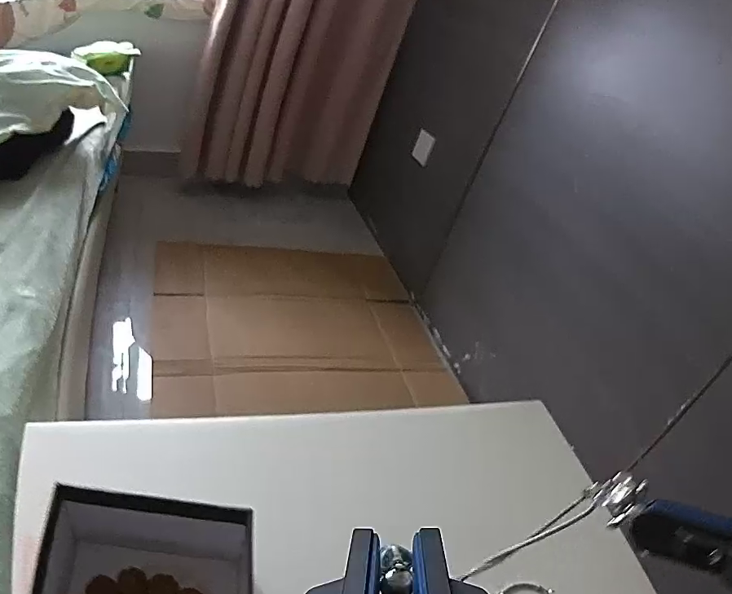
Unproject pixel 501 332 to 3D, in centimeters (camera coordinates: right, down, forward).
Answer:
(27.8, 6.7, 100.5)

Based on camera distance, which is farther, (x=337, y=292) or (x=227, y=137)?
(x=227, y=137)

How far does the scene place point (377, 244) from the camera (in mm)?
1570

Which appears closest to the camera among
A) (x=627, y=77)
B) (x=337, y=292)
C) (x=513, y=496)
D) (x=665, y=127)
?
(x=513, y=496)

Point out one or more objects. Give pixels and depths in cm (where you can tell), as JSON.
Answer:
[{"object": "white table", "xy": [389, 451], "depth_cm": 34.4}, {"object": "open black box", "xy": [148, 516], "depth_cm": 20.9}, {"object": "brown beaded bracelet", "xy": [144, 589]}, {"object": "silver chain", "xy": [552, 528]}, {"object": "grey wall", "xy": [674, 190], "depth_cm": 65.4}, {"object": "dark beaded bracelet", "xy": [394, 593]}]

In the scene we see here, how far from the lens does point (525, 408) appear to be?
0.424 m

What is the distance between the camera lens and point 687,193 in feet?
2.078

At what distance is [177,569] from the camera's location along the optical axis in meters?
0.223

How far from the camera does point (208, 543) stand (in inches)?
8.84

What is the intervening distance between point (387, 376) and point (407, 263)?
422 mm

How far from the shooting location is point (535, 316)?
3.020 ft

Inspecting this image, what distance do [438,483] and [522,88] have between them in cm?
93.4

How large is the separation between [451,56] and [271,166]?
2.155ft

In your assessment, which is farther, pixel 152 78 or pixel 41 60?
pixel 152 78

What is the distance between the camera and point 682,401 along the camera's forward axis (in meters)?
0.611

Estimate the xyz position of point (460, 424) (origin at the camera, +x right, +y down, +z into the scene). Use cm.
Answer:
(7.6, 10.1, 38.5)

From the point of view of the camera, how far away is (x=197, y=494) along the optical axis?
0.273 meters

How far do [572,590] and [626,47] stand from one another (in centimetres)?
86.8
